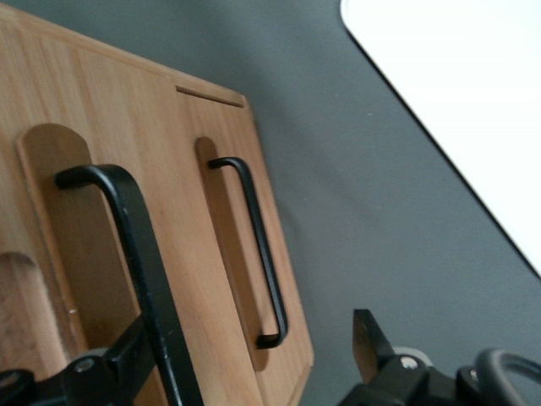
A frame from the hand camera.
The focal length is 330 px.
Q1. distance camera the point at (x=241, y=54)
A rough figure will do.
A1. Seen from the camera, the point at (x=241, y=54) lies at a depth of 378 millimeters.

Q2. What distance is the point at (x=485, y=139) from the camera at? A rough figure will do.
A2. The depth at the point at (x=485, y=139) is 314 millimeters.

Q3. What is the direct line distance between the point at (x=175, y=326) and the point at (x=243, y=341)? A rough figure will do.
A3. The 3D distance between the point at (x=175, y=326) and the point at (x=243, y=341) comes to 150 millimeters.

Q4. What's farther from the viewpoint: the point at (x=243, y=341) or the point at (x=259, y=89)?
A4. Between the point at (x=243, y=341) and the point at (x=259, y=89), the one lying at greater depth is the point at (x=259, y=89).

Q5. Does the point at (x=473, y=35) lie beyond 400 millimeters of the camera?
A5. no

